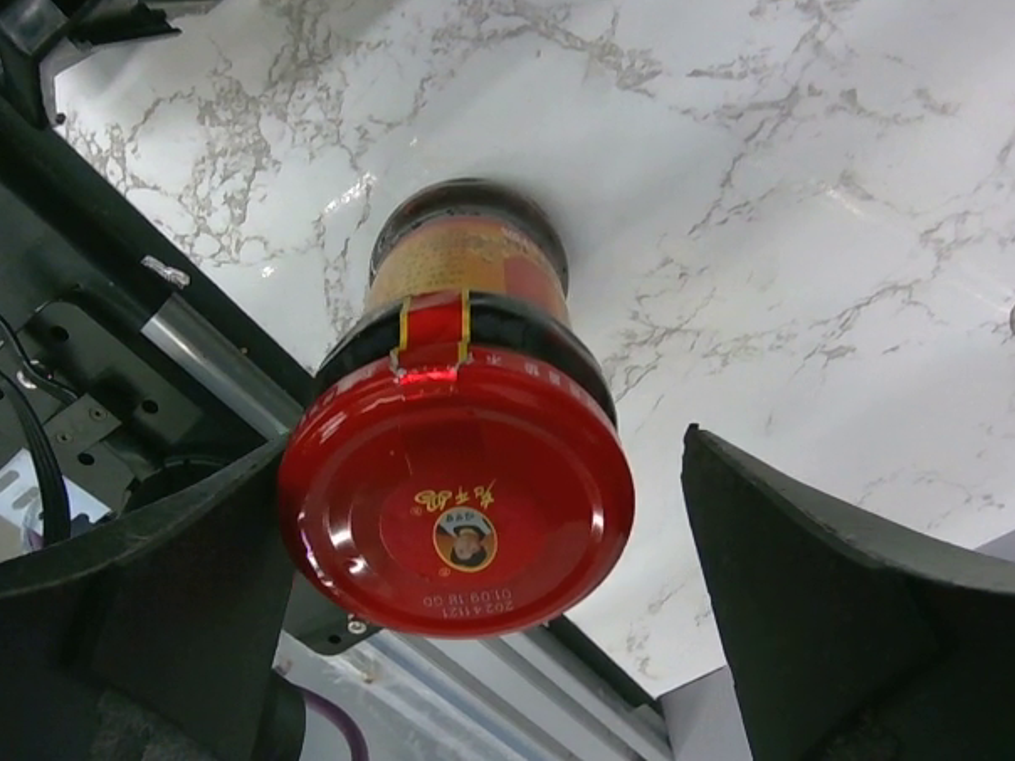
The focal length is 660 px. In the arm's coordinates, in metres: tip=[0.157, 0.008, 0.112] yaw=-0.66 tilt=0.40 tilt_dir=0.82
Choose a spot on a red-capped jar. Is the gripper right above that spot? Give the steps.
Red-capped jar: at (457, 491)
Going straight down, the gripper lands at: (495, 450)
Offset right in the picture: about -0.008 m
Offset up in the picture: about 0.013 m (as if seen from straight overhead; perspective puts the point's pixel below the landing spot)
Picture right, in the arm's axes = (cos(yaw), sin(yaw)) = (cos(-0.66), sin(-0.66)) = (0.790, -0.613)
Picture up, in the arm's axes = (-sin(yaw), cos(yaw)) = (0.613, 0.790)
Move = offset right * picture right + offset up * picture up = -0.008 * (0.790, -0.613) + 0.013 * (0.613, 0.790) = (0.002, 0.015) m
New position = tip + move = (0.157, 0.008) + (0.002, 0.015) = (0.159, 0.023) m
Distance to move = sqrt(0.002^2 + 0.015^2) = 0.015 m
Lined up (within 0.02 m)? 0.015 < 0.02, so yes
